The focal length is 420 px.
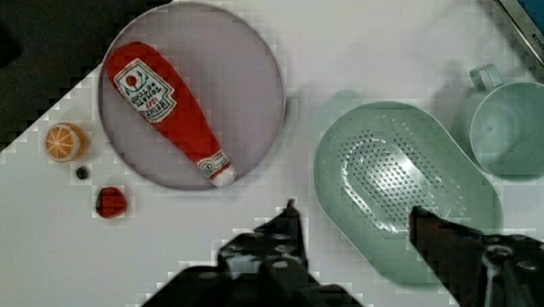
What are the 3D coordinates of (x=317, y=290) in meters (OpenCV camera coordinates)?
(0.010, 0.030, 0.091)

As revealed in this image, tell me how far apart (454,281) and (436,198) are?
0.420 m

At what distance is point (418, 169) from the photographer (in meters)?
0.536

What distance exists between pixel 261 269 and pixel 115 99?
1.590ft

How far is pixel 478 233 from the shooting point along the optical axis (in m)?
0.138

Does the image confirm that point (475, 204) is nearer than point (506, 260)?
No

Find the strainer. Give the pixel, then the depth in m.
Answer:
(403,187), 0.540 m

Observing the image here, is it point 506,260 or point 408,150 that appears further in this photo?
point 408,150

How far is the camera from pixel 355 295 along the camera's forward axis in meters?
0.569

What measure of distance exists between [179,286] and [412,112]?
1.496ft

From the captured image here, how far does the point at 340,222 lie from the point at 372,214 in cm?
5.3

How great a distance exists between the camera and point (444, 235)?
0.151 m

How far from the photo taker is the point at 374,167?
0.543 meters

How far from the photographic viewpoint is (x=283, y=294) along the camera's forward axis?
94 mm

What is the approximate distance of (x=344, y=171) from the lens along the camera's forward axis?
542 millimetres

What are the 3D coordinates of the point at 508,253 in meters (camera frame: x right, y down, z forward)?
(0.069, 0.029, 0.122)

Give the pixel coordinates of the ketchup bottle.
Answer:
[167,108]

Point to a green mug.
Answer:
(514, 129)

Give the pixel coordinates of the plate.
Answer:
[255,77]

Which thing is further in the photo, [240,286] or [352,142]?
[352,142]

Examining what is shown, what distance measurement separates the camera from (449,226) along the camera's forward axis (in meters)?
0.152
